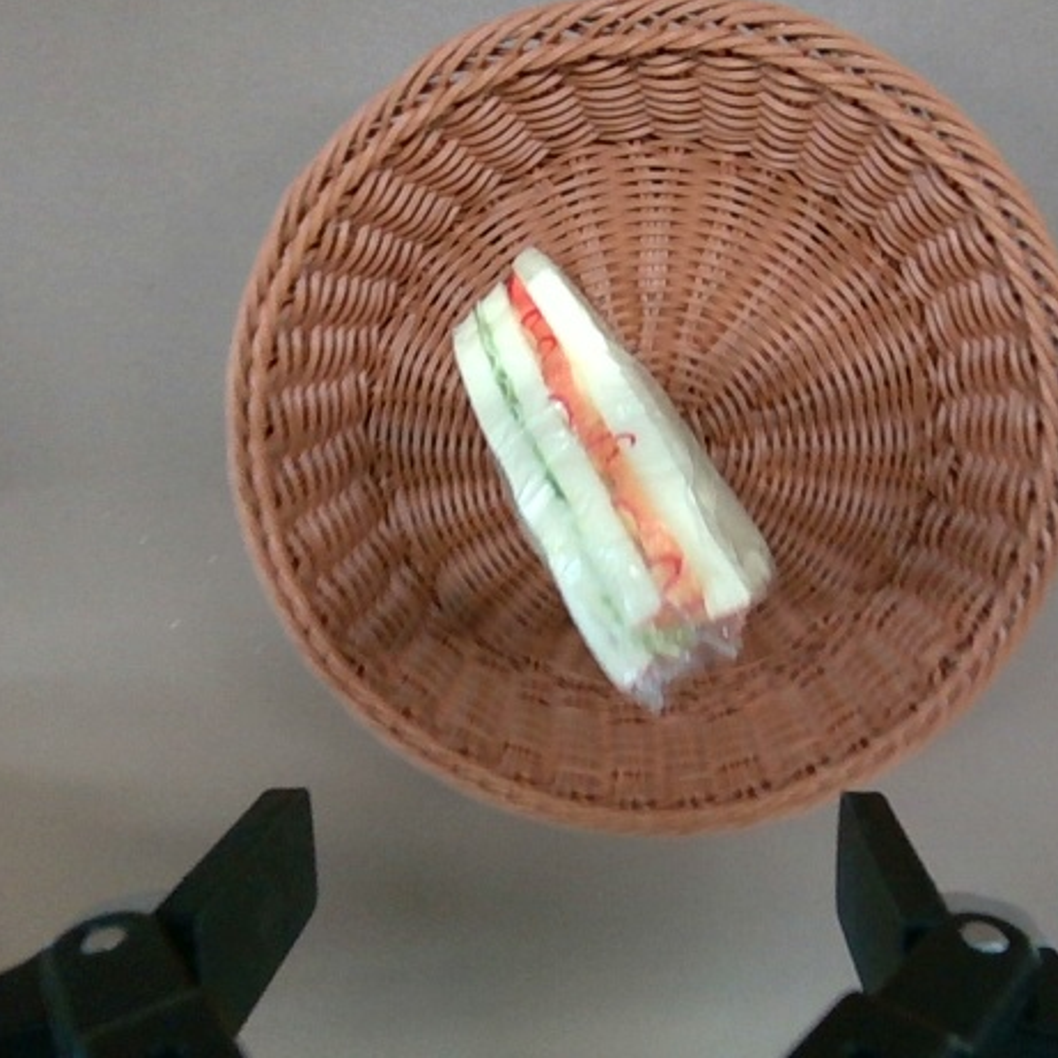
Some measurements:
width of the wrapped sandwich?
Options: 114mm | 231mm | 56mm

56mm

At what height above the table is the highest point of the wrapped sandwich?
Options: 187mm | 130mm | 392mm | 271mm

130mm

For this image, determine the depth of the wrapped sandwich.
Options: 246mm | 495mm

246mm

